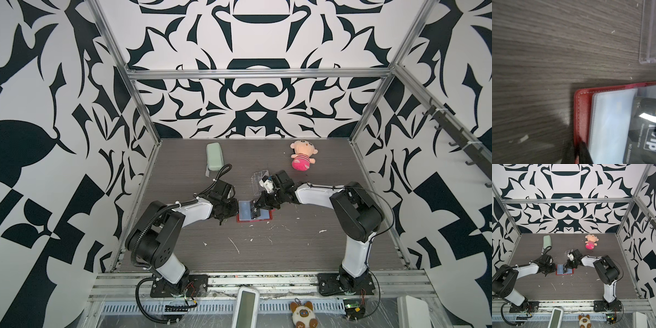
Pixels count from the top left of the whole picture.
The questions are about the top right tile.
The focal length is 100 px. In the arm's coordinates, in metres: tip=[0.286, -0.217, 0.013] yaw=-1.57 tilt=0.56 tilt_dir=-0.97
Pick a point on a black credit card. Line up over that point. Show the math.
Black credit card: at (648, 142)
Spot straight below the gripper: (571, 147)
Offset right in the image ≈ 0.082 m
Offset up in the image ≈ -0.007 m, ignoring height (the point only appears above the landing spot because of the viewpoint)
Image right, in the arm's axes = (cos(yaw), sin(yaw)) = (cos(-1.57), sin(-1.57)) = (0.001, -1.000)
Image up, in the arm's axes = (-sin(yaw), cos(yaw)) = (1.000, 0.001)
Move = offset right * image right + offset up * image up = 0.082 * (0.001, -1.000) + (-0.007) * (1.000, 0.001) = (-0.007, -0.082) m
Goal = tip + move = (0.286, -0.217) + (-0.007, -0.082) = (0.279, -0.299) m
Distance to move = sqrt((-0.007)^2 + (-0.082)^2) = 0.082 m
Lined up already (within 0.02 m)? 0.082 >= 0.02, so no
